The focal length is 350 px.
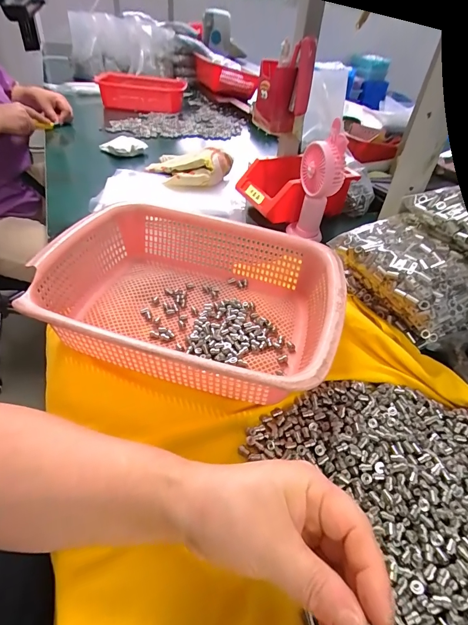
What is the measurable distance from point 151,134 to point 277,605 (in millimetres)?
1025

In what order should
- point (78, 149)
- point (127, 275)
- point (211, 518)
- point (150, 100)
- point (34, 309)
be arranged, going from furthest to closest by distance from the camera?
point (150, 100) > point (78, 149) > point (127, 275) > point (34, 309) > point (211, 518)

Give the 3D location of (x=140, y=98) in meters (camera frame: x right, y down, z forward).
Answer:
(-0.306, -0.702, 1.143)

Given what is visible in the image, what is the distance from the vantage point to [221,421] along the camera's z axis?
1.016 feet

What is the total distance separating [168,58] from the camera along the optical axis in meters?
1.40

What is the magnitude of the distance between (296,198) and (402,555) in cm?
47.9

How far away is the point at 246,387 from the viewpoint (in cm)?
29.5

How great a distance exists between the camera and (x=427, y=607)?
0.22 m

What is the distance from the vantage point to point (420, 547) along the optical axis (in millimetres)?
247

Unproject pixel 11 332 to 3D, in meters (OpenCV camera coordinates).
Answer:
(-0.833, 0.076, 1.301)

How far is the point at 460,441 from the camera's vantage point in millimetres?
304

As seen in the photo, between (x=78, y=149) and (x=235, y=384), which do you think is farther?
(x=78, y=149)

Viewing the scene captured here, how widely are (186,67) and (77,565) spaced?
178.2 cm

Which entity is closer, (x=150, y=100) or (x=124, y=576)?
(x=124, y=576)

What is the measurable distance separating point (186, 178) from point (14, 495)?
57.2 cm

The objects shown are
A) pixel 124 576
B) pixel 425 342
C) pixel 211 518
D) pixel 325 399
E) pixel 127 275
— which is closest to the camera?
pixel 211 518

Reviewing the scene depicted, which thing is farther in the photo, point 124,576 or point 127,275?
point 127,275

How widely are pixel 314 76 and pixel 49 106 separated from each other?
70.0cm

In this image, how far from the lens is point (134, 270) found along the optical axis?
456mm

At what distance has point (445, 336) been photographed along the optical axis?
0.39m

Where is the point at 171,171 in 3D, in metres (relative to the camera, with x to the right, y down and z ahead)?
(-0.122, -0.276, 0.682)

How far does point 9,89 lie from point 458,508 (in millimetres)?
1310

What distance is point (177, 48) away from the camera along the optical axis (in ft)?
4.65
